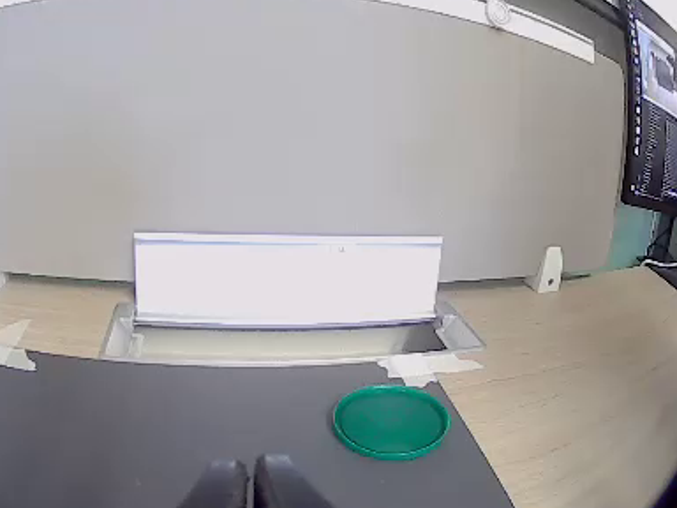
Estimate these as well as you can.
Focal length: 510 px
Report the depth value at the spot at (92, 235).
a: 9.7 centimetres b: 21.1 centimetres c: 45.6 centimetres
c

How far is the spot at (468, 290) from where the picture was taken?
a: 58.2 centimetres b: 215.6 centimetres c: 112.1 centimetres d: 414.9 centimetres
a

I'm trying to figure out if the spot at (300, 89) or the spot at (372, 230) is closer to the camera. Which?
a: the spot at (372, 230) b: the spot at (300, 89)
b

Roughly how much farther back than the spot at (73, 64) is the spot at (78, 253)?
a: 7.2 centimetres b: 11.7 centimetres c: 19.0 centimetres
a

